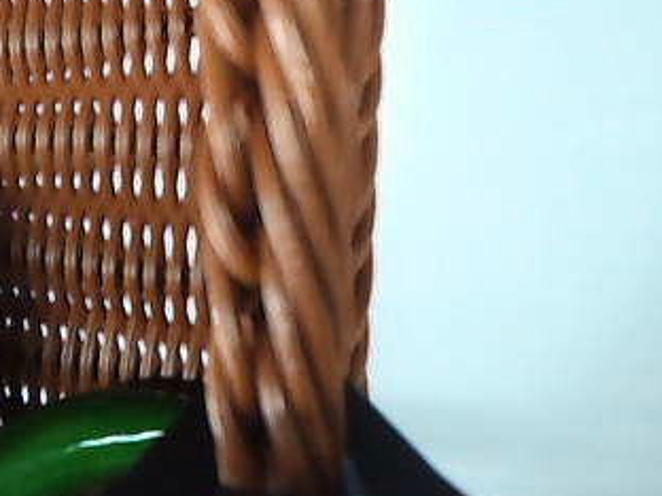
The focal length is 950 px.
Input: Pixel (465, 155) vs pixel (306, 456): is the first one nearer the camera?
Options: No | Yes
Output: No
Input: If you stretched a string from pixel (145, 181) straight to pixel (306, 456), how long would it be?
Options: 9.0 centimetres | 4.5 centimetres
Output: 9.0 centimetres
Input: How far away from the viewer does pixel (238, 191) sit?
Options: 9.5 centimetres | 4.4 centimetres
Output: 9.5 centimetres
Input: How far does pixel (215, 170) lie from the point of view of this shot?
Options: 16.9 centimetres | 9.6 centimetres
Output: 9.6 centimetres
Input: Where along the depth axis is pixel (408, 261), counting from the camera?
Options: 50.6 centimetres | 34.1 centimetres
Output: 34.1 centimetres
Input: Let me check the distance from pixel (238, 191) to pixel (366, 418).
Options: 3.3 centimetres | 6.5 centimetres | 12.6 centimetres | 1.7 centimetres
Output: 3.3 centimetres
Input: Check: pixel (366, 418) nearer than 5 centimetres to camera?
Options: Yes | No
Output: No
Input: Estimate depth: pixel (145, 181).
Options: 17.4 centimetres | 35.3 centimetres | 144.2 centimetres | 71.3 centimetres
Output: 17.4 centimetres
